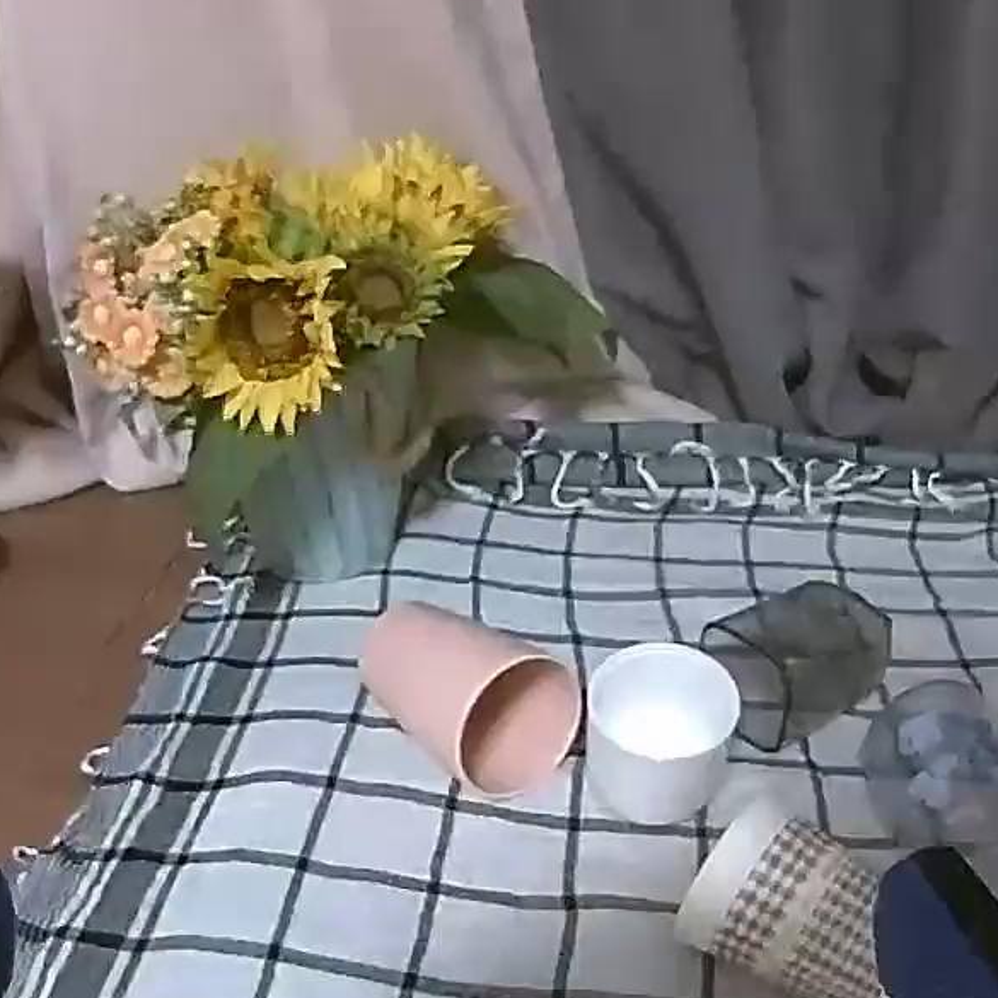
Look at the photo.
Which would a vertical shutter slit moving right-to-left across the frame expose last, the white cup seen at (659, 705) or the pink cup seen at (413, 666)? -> The pink cup.
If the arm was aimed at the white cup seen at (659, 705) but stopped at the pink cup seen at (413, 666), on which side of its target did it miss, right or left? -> Left.
